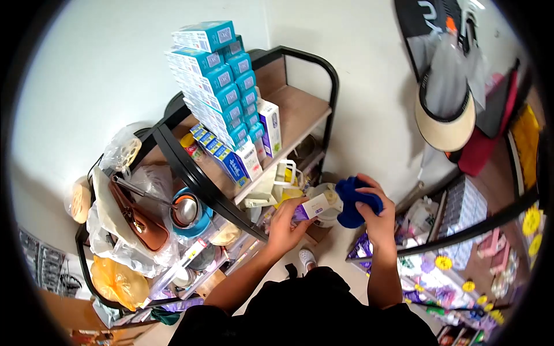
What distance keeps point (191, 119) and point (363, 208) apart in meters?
0.624

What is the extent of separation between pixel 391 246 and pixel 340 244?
50.35 inches

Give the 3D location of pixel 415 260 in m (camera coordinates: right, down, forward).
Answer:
(0.621, 0.421, 0.562)

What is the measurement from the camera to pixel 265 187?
73.4 centimetres

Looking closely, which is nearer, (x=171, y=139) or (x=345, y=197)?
(x=345, y=197)

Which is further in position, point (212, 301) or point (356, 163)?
point (356, 163)

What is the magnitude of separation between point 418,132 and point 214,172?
0.864 meters

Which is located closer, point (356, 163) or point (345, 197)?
point (345, 197)

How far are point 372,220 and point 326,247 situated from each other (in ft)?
4.343

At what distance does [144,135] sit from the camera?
49.7 centimetres

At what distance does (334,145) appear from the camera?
1.078 metres

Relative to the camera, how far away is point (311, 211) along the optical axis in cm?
33.6

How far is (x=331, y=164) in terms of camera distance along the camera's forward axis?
1.278m

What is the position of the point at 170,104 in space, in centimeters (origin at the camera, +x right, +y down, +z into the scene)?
(-45.6, -27.1, 58.8)

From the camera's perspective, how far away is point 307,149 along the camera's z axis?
3.753 ft

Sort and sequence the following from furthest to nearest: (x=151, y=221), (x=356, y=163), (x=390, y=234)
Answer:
1. (x=356, y=163)
2. (x=151, y=221)
3. (x=390, y=234)

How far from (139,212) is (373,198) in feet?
2.108

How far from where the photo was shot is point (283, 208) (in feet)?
1.234

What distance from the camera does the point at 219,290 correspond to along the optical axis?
1.088 ft

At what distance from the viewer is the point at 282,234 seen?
0.361m

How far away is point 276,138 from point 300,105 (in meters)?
0.315

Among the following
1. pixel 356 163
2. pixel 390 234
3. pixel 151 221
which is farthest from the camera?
pixel 356 163

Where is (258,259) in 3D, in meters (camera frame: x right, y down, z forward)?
(-0.051, 0.204, 0.364)
